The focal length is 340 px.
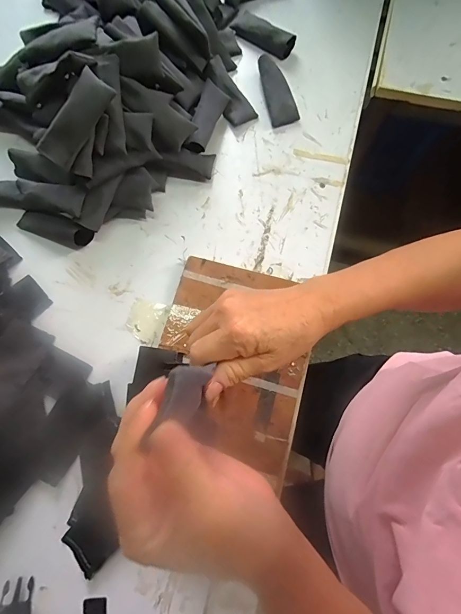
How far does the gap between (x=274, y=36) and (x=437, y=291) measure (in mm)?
467

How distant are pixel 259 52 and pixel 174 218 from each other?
302mm

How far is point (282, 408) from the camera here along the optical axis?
1.312ft

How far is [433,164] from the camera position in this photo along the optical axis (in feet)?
2.517

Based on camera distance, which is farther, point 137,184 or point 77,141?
point 137,184

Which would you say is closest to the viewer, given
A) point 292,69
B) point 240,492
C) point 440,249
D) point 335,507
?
point 240,492

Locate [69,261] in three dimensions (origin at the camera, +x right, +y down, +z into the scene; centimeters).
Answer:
(-22.1, -6.3, 46.9)

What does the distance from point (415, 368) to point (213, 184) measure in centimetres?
35.4

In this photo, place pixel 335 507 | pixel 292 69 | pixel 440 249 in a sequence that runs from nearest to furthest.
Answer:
pixel 440 249, pixel 335 507, pixel 292 69

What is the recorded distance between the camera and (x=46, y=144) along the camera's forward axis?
379 millimetres

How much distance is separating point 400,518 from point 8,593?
1.334ft

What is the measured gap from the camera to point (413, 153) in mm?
761

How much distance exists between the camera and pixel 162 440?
159mm

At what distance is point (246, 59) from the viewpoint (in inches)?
21.06

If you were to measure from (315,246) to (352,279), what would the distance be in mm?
181

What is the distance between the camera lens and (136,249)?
1.543ft

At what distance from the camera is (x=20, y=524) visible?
38.6cm

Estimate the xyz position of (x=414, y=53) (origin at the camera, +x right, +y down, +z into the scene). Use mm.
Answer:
(288, -397, 536)

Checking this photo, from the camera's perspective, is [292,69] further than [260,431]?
Yes

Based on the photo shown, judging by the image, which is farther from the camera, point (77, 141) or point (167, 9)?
point (167, 9)

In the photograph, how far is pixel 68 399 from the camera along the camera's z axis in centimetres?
41.6

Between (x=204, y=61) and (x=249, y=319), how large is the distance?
44.8 centimetres

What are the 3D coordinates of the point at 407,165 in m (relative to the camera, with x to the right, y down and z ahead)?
(0.415, -0.332, 0.804)
